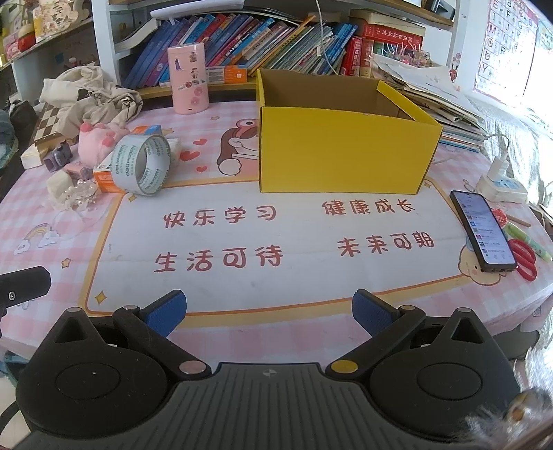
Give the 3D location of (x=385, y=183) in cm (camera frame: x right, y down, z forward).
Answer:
(16.7, -6.6, 33.3)

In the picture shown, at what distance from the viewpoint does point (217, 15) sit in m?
0.485

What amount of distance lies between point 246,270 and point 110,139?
309 millimetres

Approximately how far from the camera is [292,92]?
1.407ft

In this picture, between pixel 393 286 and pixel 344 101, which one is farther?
pixel 344 101

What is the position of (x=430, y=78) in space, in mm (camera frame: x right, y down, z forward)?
(473, -440, 538)

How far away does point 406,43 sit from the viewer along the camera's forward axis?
545 millimetres

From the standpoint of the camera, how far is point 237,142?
43.4 centimetres

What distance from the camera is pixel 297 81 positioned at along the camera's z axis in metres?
0.413

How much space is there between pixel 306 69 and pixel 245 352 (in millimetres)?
704

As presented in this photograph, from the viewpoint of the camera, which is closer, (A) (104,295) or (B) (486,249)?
(A) (104,295)

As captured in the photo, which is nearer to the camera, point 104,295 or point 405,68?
point 104,295

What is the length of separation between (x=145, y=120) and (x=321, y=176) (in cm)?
45.2

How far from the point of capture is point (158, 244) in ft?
0.907

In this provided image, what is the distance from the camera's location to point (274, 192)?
340 mm

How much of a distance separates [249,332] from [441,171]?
1.481 feet

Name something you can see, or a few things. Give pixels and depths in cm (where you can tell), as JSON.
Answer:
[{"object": "open yellow cardboard box", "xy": [342, 152], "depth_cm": 29.5}, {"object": "clear tape roll", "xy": [143, 165]}, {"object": "phone", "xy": [482, 232], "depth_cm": 28.4}, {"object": "scissors", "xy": [524, 258]}, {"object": "toothpaste carton", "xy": [107, 180]}, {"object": "pink checked table mat", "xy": [242, 332], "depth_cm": 21.3}]

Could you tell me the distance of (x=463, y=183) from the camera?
389 millimetres
